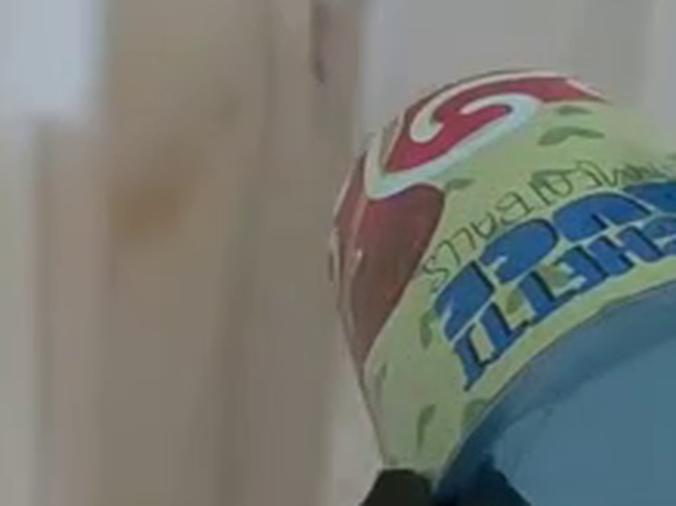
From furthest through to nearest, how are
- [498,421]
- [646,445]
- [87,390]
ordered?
[87,390] > [646,445] > [498,421]

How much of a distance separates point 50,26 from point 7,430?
0.459 ft

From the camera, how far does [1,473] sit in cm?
34.9

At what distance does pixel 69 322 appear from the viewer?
0.355 metres

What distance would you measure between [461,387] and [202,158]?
0.277 m

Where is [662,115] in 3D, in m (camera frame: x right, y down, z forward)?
(0.085, -0.036, 0.270)

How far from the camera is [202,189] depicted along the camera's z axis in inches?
14.63

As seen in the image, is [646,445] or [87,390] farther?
[87,390]

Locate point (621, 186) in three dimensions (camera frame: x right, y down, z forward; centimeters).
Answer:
(3.3, -0.7, 11.7)

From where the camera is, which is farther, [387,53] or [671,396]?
[387,53]

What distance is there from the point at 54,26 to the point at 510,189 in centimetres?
25.8

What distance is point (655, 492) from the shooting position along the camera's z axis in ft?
0.398

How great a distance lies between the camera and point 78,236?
1.158ft

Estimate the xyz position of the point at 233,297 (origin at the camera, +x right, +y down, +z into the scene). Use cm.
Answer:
(-4.0, 1.8, 38.2)

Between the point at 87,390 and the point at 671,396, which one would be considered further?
the point at 87,390

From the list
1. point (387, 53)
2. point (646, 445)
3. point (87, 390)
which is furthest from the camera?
point (87, 390)

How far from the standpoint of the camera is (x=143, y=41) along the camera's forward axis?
1.168ft

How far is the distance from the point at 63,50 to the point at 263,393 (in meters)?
0.146

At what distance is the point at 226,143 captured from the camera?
0.374 m

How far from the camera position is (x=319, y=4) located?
1.262 ft

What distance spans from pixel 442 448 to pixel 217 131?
281 mm

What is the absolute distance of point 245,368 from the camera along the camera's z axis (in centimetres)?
38.7

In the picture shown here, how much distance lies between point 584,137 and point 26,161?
9.99 inches
